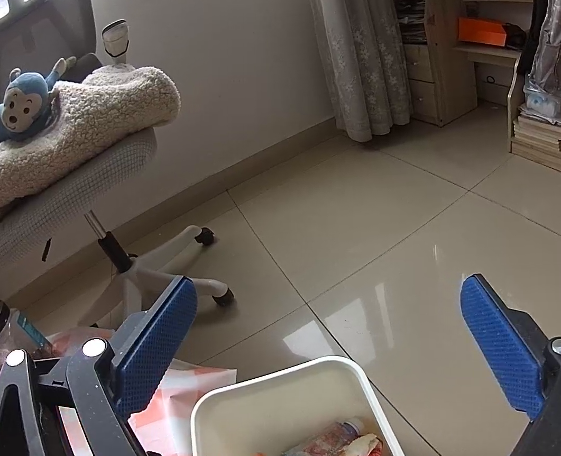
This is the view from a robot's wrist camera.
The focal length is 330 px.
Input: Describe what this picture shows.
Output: A gripper with blue pads hovers over a white container on a shiny tiled floor, with an office chair holding a fleecy cover and a blue stuffed toy on the left, and a curtain and wooden furniture in the background.
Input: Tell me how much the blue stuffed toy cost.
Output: The photo doesn't show what the toy cost, so I can't tell.
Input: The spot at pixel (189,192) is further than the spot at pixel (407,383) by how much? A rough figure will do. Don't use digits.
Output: thirty-three inches
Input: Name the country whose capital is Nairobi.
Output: Kenya
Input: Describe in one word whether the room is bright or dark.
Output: Bright
